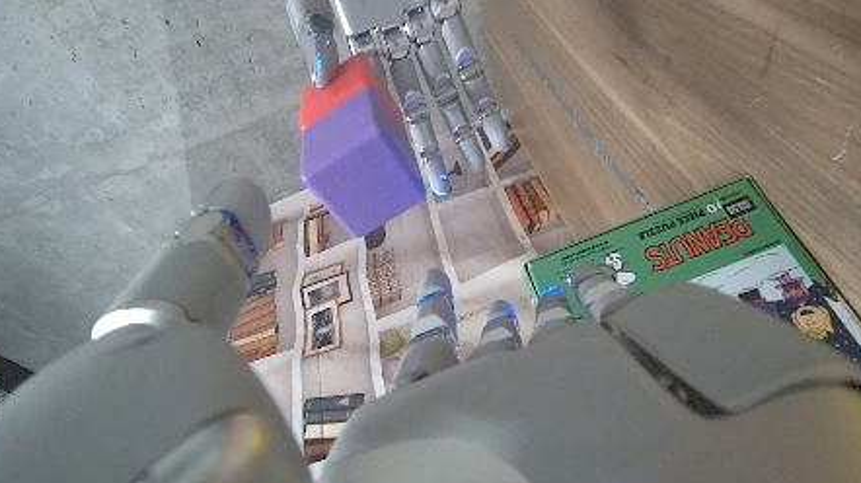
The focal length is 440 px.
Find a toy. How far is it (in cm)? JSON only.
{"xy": [359, 152], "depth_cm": 18.6}
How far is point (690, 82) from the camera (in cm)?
30.7
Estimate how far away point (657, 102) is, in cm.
35.6
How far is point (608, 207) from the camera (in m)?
0.541
